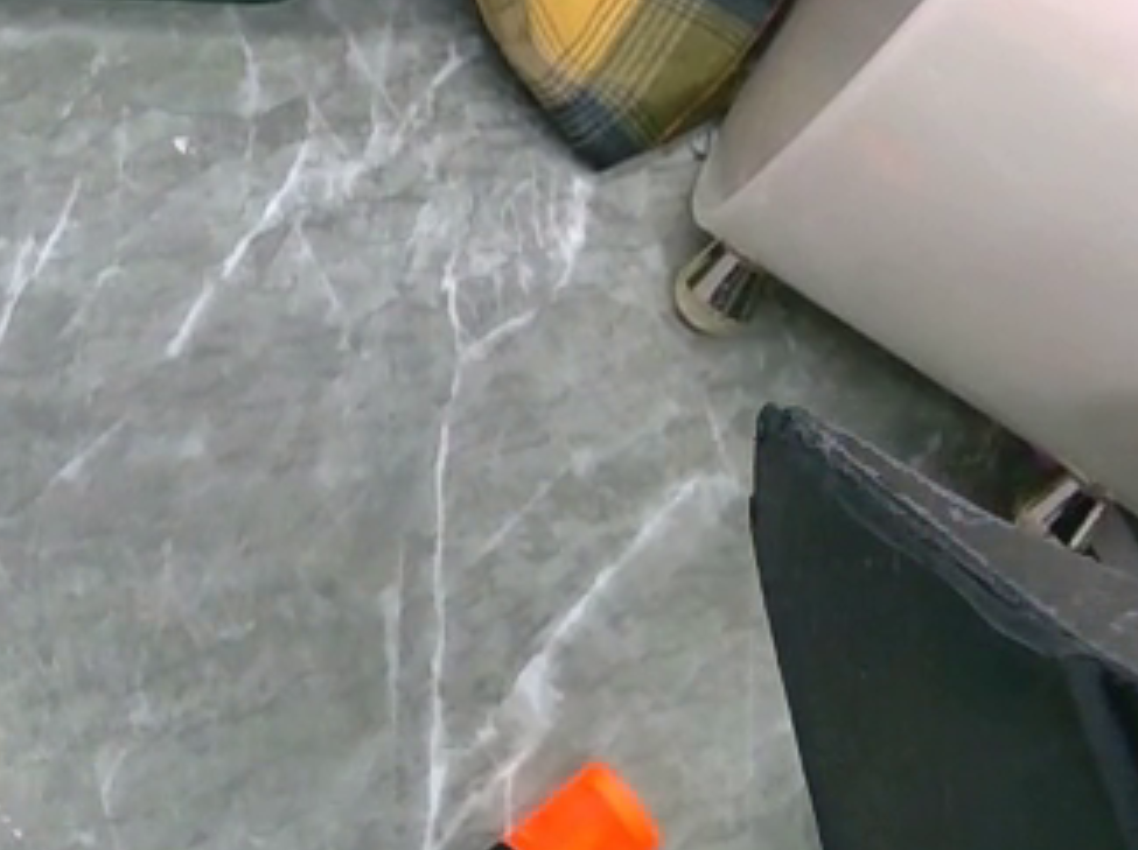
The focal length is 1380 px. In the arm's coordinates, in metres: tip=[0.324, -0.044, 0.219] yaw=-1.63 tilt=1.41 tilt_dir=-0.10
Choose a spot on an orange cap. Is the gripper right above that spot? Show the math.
Orange cap: at (590, 837)
Where the gripper would land: (131, 760)
Error right in the picture ~ 0.110 m
Error up in the picture ~ -0.013 m
Picture right, in the arm's axes = (cos(yaw), sin(yaw)) = (cos(-1.63), sin(-1.63)) = (-0.059, -0.998)
Picture up, in the arm's axes = (-sin(yaw), cos(yaw)) = (0.998, -0.059)
Move = error right * picture right + error up * picture up = 0.110 * (-0.059, -0.998) + (-0.013) * (0.998, -0.059) = (-0.019, -0.109) m
New position = tip + move = (0.324, -0.044) + (-0.019, -0.109) = (0.305, -0.153) m
Distance to move = sqrt((-0.019)**2 + (-0.109)**2) = 0.111 m
Lined up (within 0.02 m)? 0.111 >= 0.02, so no
